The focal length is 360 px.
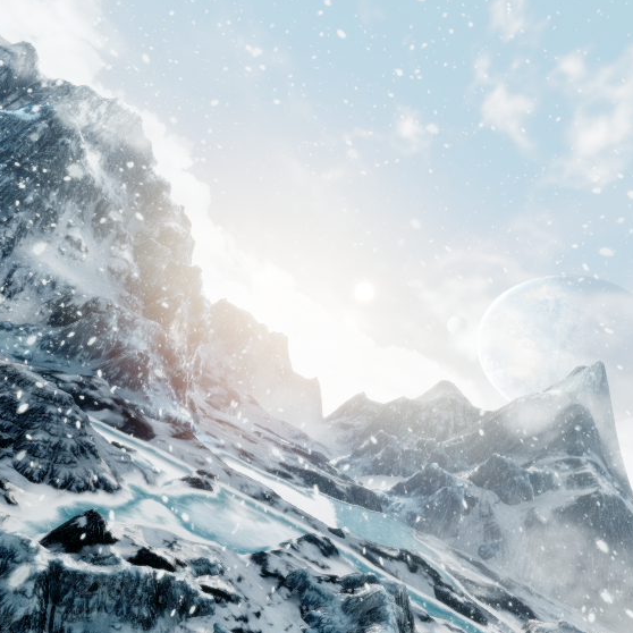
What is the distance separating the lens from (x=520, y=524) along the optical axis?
34.9 meters

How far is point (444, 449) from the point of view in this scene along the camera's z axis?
2110 inches

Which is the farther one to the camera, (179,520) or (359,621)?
(179,520)

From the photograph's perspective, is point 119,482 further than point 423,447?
No

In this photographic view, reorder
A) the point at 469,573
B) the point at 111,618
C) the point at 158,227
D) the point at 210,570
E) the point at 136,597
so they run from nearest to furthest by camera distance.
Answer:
the point at 111,618, the point at 136,597, the point at 210,570, the point at 469,573, the point at 158,227

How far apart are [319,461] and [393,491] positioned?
8049 mm

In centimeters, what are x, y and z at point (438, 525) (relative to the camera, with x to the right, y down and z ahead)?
(1101, 1883, 3337)

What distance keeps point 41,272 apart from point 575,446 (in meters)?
60.8

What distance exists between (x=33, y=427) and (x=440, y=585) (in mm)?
15643

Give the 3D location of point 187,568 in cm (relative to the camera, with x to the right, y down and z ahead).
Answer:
(-243, 476, 705)

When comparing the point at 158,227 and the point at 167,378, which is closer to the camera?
the point at 167,378

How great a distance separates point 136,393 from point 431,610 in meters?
17.8

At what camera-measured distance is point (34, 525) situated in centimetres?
686

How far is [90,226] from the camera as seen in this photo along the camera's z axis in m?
35.4

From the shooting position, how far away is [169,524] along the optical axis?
946 cm

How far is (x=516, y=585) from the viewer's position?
2607 cm

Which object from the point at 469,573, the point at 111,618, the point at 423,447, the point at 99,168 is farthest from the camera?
the point at 423,447

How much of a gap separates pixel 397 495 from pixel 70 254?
3764cm

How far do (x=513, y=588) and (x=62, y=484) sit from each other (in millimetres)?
28967

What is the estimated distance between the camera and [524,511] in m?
36.3

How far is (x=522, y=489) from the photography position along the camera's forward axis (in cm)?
3875

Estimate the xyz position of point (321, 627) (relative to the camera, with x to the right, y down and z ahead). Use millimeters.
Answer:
(105, 6216, 7488)

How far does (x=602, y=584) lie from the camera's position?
29936 millimetres
